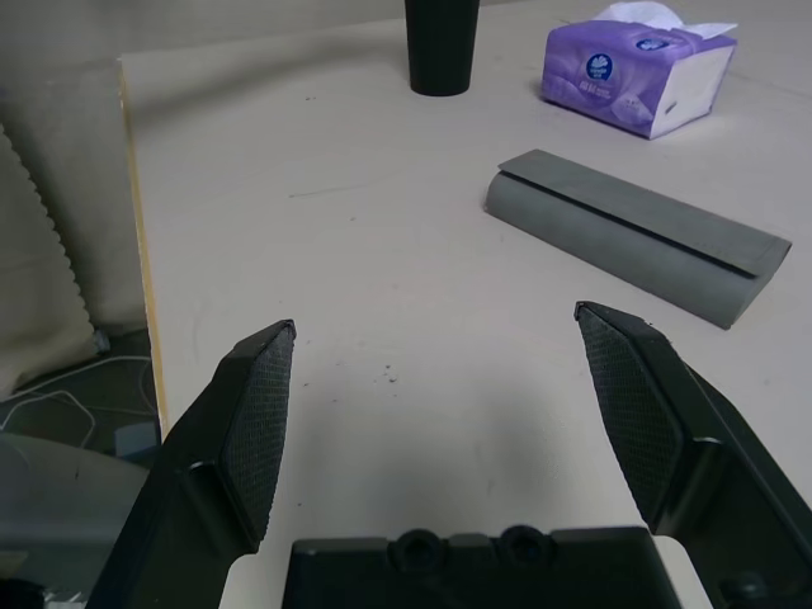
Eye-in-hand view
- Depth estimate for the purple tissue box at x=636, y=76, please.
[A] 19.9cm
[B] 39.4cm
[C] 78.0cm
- B
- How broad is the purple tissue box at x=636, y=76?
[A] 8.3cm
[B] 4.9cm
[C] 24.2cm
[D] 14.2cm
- A
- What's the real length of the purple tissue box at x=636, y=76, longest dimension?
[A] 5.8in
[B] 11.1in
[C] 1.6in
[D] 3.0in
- A
